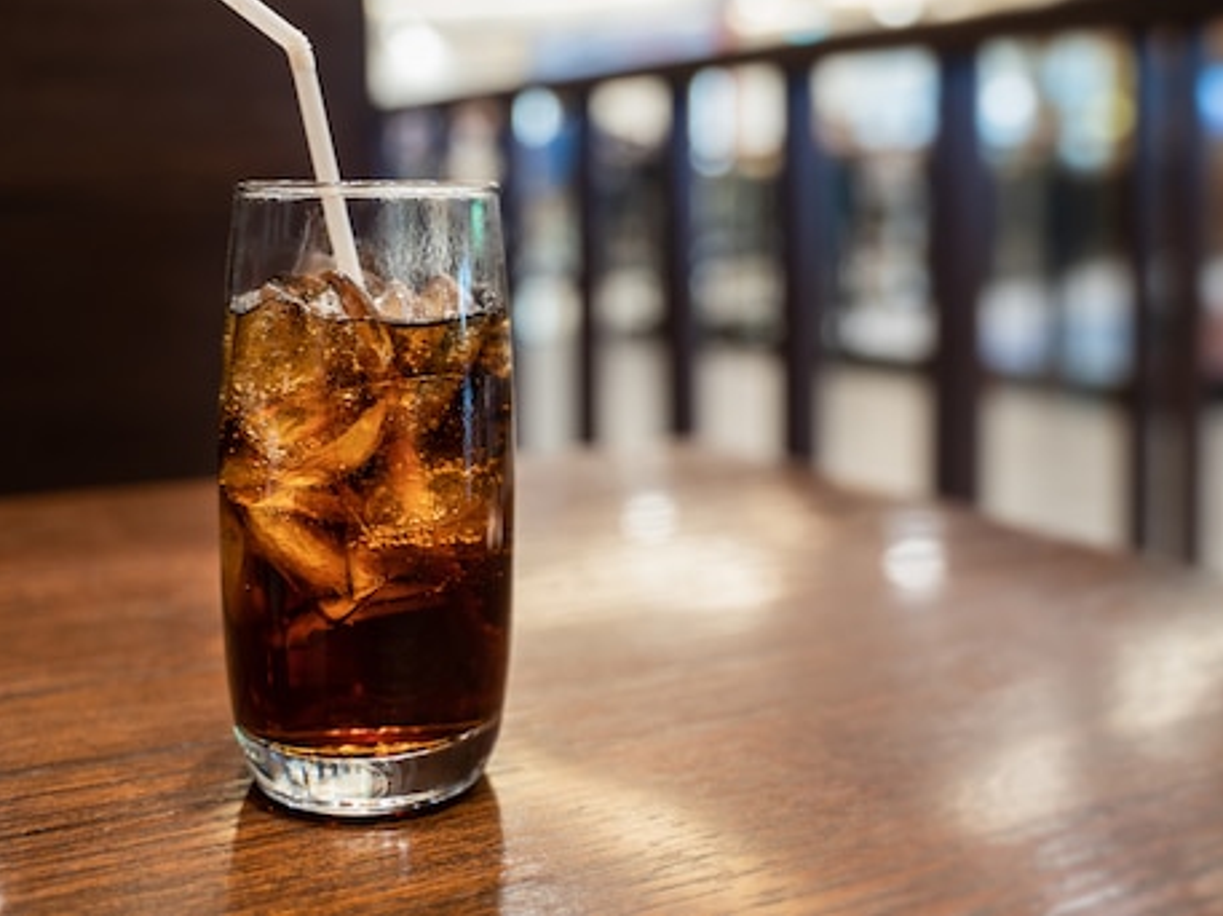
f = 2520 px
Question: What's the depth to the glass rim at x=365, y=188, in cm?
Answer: 56.5

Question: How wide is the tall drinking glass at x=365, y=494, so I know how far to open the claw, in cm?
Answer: 6.6

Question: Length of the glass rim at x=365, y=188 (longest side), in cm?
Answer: 5.9

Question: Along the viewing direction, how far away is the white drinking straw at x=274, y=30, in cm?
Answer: 57.3

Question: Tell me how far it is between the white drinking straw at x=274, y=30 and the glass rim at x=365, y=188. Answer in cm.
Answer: 4.3

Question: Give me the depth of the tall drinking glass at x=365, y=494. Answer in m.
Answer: 0.569

